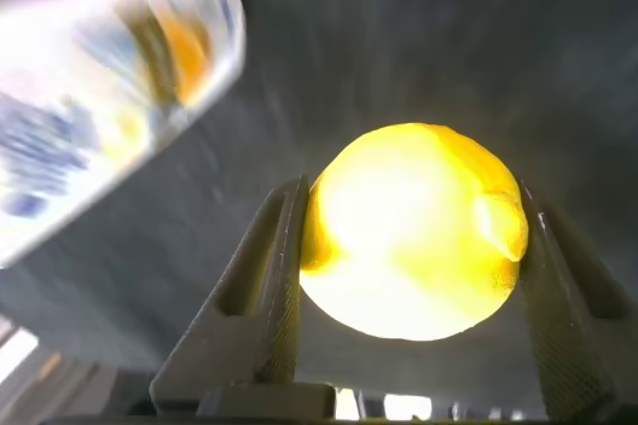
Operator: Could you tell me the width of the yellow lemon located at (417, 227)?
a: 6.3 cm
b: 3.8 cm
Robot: a
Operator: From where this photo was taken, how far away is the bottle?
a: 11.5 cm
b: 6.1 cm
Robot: a
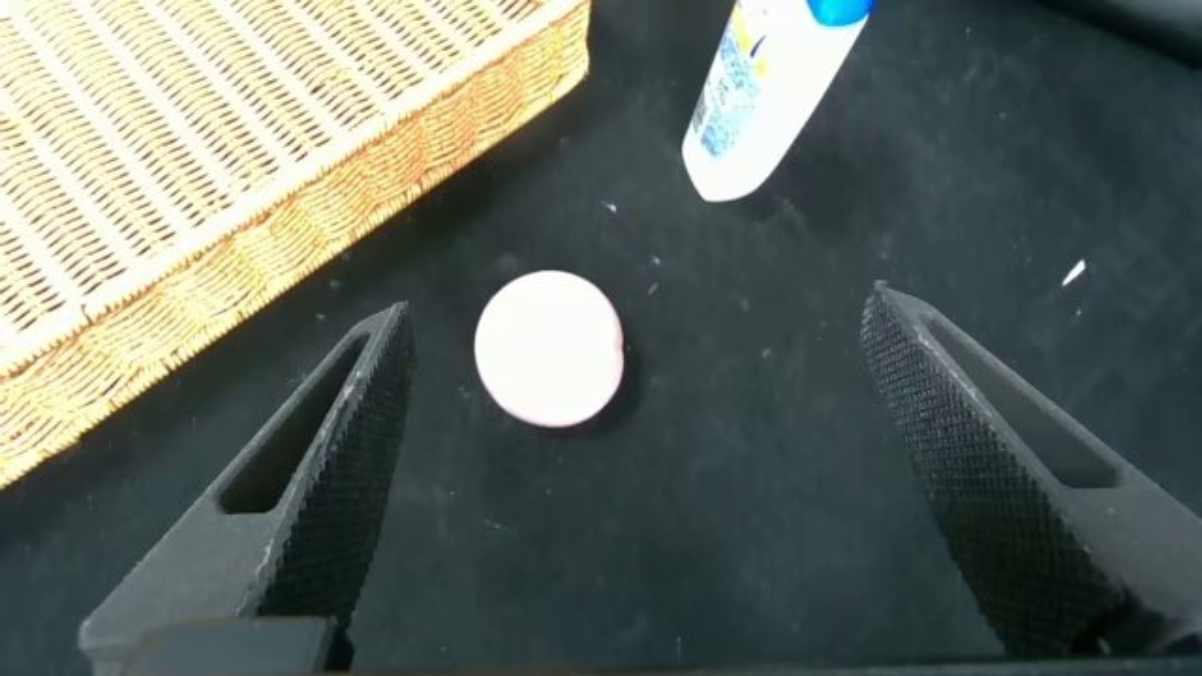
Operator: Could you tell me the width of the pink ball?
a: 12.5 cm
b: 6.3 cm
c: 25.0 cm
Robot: b
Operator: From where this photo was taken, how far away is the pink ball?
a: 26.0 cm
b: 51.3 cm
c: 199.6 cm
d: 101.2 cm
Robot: a
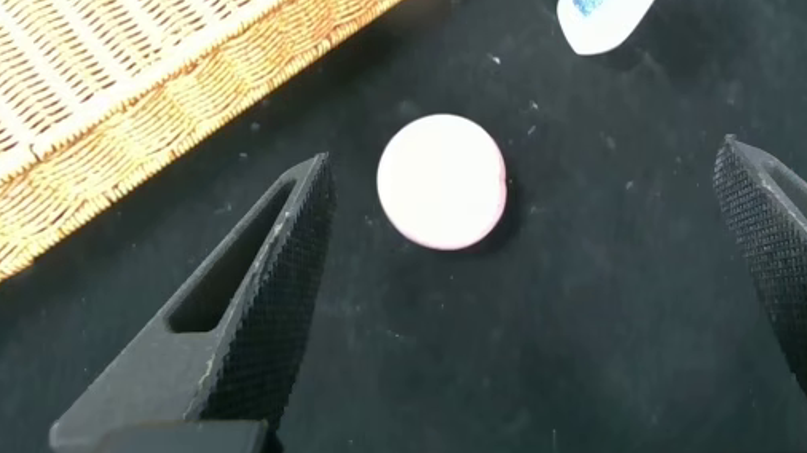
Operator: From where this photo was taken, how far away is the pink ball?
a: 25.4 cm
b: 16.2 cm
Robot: a
